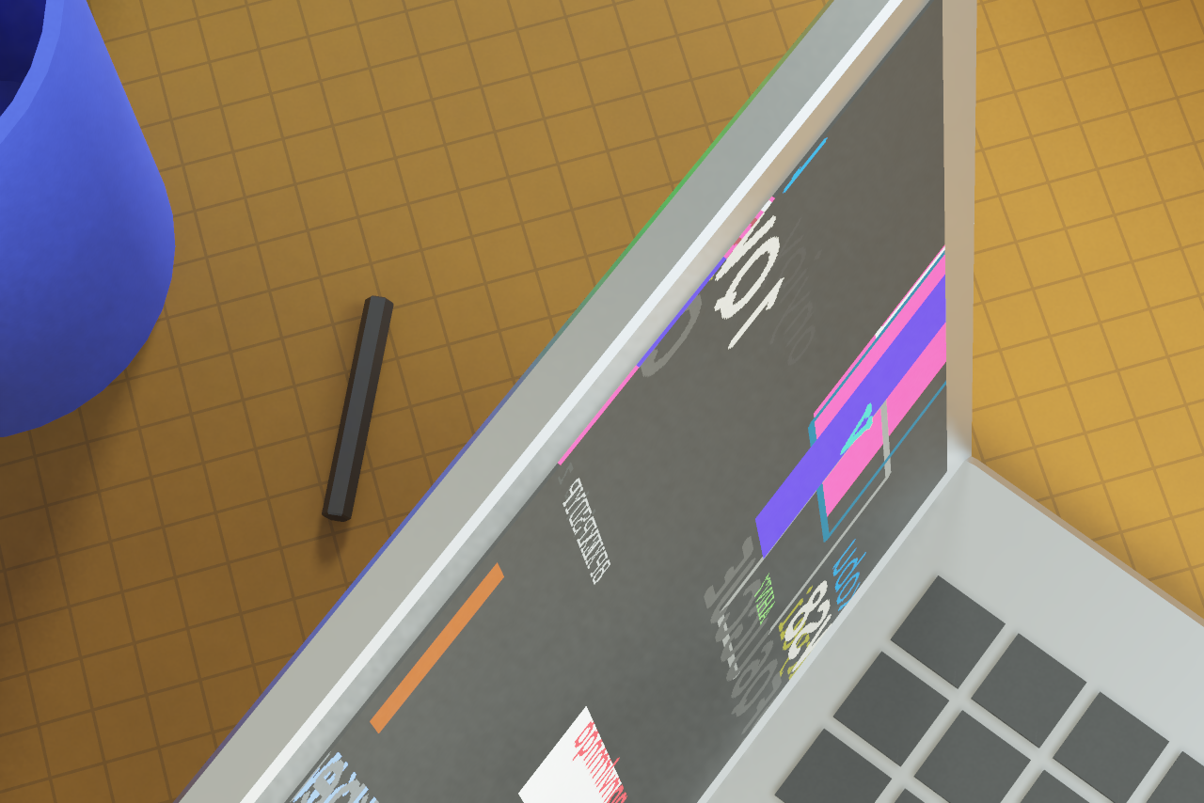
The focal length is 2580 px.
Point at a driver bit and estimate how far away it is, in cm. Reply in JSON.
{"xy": [357, 409], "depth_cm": 52.3}
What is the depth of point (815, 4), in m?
0.557
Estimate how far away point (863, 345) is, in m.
0.407
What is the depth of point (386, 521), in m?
0.521
